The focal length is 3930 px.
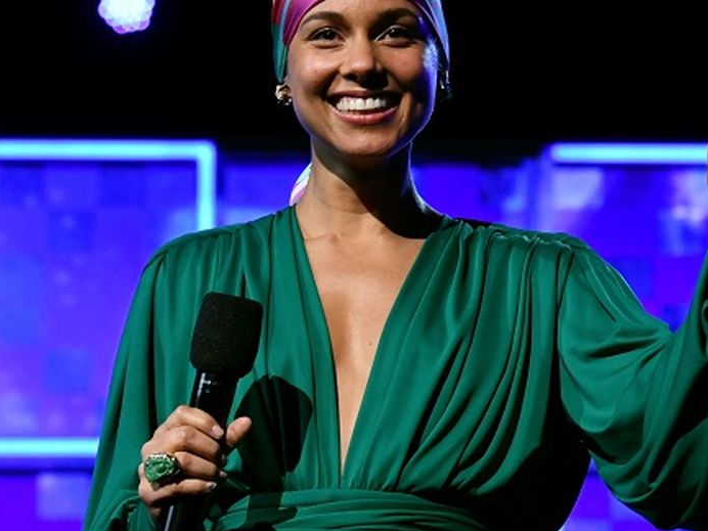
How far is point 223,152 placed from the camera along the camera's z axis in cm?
869

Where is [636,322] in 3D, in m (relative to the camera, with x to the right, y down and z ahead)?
(0.31, 0.06, 4.24)

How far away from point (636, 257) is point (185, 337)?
171 inches

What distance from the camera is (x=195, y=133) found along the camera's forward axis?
30.3 ft

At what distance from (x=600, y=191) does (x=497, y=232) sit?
4118 millimetres

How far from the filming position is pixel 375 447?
4.14 m

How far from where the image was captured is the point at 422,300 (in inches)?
174

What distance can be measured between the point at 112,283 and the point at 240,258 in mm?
4136

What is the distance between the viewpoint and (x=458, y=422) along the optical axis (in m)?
4.20

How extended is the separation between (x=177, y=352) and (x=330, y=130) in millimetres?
314

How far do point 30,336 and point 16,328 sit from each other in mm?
37

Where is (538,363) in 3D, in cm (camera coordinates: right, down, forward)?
(20, 11, 432)

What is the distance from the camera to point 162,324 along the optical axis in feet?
14.7

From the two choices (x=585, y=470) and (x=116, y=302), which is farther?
(x=116, y=302)

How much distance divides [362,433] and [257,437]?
0.38ft

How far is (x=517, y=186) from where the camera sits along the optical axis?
8.69 meters

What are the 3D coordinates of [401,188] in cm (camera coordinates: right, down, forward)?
(6, -9, 468)

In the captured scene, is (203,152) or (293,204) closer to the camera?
(293,204)

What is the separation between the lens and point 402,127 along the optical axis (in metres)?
4.47

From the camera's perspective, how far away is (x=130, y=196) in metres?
8.74
